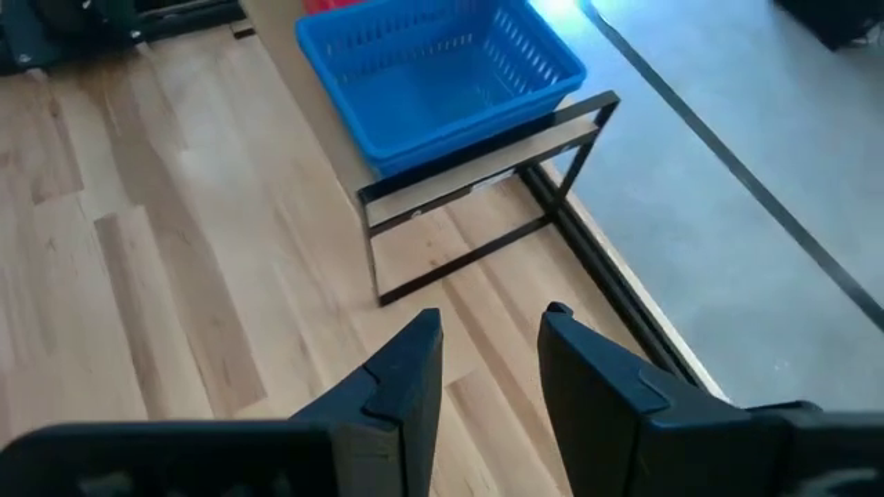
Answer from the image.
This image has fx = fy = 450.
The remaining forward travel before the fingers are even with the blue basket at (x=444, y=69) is 27.7 centimetres.
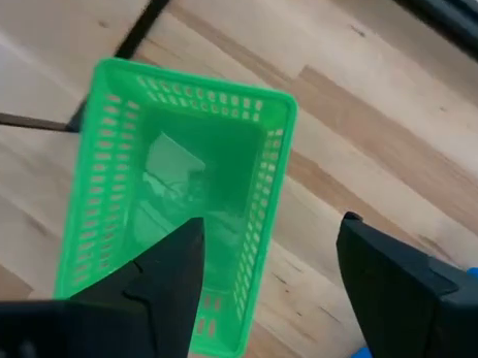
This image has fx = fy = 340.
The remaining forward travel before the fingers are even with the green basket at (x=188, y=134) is 13.9 centimetres.
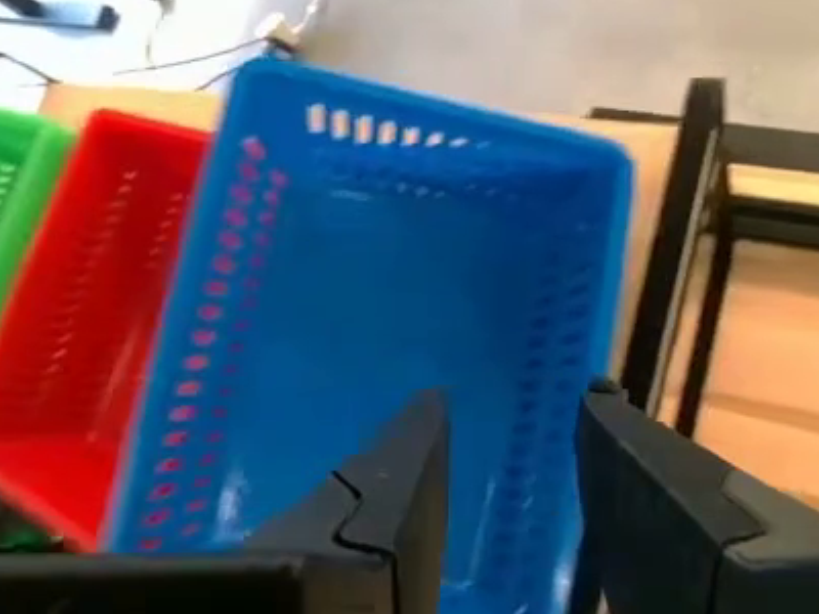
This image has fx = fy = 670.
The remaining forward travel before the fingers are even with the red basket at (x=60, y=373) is 16.8 centimetres.
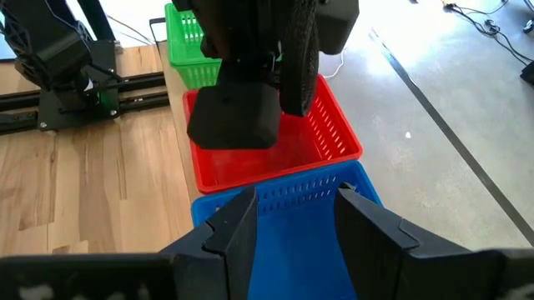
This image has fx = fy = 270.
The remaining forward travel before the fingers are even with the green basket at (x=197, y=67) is 25.5 centimetres.
